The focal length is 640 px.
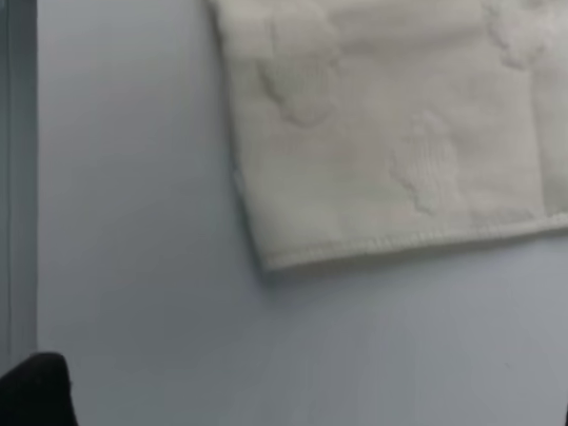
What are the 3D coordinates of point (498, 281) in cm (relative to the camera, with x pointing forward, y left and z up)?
(25.1, -8.4, -2.7)

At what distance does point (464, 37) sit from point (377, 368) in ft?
0.442

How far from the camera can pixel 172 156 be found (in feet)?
0.881

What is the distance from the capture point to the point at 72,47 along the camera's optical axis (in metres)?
0.274

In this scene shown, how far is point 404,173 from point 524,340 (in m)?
0.080

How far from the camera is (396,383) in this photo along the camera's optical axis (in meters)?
0.259

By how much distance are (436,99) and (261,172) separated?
74mm

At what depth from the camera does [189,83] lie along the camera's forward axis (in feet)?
0.872

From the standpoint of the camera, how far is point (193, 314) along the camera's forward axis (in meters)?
0.270

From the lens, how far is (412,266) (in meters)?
0.256

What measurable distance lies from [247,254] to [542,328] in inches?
4.72

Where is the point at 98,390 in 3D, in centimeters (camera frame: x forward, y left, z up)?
(27.9, 7.9, -7.6)

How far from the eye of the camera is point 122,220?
0.897ft

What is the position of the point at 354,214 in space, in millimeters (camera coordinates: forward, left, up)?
(251, -28, -1)

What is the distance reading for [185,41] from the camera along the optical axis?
0.265 meters

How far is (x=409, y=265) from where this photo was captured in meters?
0.256

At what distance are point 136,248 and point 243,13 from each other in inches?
4.18

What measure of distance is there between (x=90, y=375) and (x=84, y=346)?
13mm
